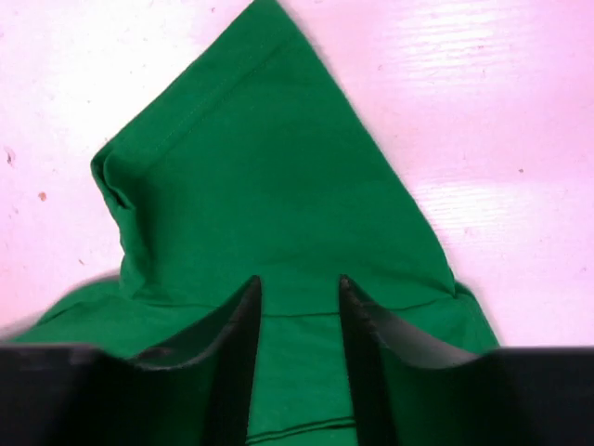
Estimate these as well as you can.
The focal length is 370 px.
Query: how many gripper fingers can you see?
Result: two
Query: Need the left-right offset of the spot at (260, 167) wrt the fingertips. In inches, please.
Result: left: 0.9
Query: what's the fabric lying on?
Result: a pale pinkish surface
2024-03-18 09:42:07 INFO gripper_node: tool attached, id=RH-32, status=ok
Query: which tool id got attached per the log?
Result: RH-32
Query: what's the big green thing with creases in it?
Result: a piece of folded cloth
